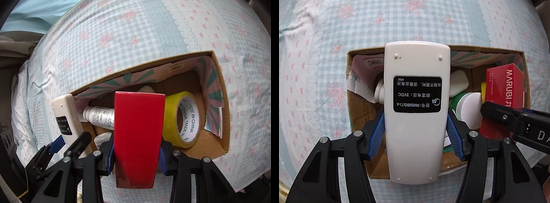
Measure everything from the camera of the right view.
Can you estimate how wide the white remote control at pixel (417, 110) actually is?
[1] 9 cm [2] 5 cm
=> [2] 5 cm
